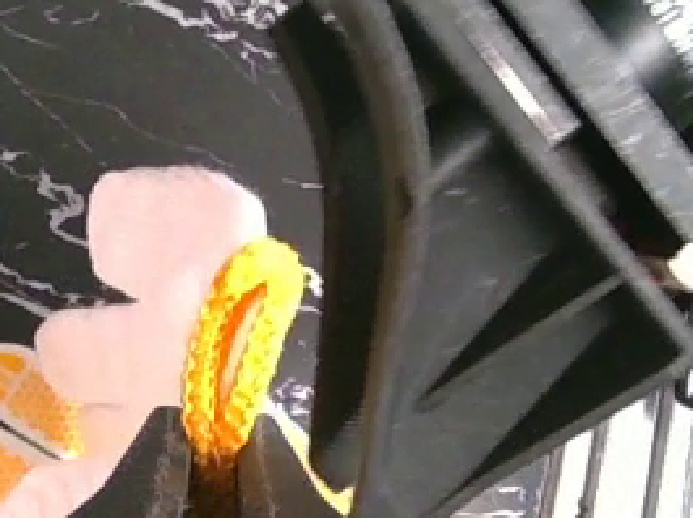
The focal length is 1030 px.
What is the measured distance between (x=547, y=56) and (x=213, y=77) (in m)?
0.277

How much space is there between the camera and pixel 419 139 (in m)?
0.194

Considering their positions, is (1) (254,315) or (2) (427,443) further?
(2) (427,443)

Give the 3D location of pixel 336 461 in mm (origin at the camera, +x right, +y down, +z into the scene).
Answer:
(-3, 48, 243)

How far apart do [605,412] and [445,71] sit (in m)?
0.077

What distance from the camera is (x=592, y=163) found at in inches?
8.38

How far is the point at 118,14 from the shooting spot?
451 mm

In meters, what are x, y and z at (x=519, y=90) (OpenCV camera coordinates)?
(0.031, -0.031, 0.193)

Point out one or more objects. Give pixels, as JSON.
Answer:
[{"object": "yellow glove", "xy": [158, 262]}]

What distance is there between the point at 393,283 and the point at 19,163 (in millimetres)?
251

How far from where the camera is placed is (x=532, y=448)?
0.220m

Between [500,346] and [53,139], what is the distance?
26.4cm

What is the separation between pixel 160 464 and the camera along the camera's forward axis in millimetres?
116

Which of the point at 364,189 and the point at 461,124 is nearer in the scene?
the point at 461,124

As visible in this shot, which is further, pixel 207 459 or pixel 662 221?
pixel 662 221

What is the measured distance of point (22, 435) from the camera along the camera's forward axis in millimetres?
367

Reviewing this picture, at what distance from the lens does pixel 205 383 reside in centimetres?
12.7

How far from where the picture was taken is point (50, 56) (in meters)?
0.431
